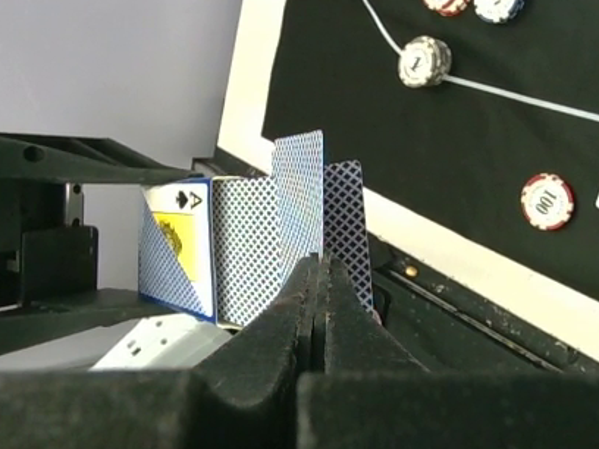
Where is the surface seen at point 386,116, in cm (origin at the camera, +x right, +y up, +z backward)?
(8.3, 10.2, -53.6)

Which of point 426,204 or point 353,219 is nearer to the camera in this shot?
point 353,219

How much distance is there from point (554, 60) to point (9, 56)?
0.546 m

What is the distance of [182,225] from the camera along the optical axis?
281 mm

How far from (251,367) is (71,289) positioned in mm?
278

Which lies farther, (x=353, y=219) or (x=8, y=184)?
(x=8, y=184)

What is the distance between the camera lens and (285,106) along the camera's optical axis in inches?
25.77

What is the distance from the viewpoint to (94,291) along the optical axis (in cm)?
34.2

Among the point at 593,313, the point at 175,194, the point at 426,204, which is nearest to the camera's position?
the point at 175,194

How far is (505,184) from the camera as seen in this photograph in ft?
1.454

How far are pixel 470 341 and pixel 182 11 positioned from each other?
20.59 inches

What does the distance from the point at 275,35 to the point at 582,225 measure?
0.413 m

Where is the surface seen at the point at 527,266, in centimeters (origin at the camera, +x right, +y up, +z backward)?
(17.6, -3.2, -43.4)

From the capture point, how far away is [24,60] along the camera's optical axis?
0.636 m

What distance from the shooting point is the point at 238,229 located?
0.247m

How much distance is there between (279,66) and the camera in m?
0.658

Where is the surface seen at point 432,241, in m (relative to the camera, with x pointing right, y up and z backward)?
(0.118, -0.015, -0.504)

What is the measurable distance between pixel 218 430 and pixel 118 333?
0.829 metres

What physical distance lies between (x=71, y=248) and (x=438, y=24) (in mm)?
344

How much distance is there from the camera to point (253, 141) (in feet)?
2.324

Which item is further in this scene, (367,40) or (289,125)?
(289,125)

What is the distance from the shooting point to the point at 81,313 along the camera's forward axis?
302mm

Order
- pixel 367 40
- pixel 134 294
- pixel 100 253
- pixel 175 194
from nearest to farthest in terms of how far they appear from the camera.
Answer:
1. pixel 175 194
2. pixel 134 294
3. pixel 367 40
4. pixel 100 253
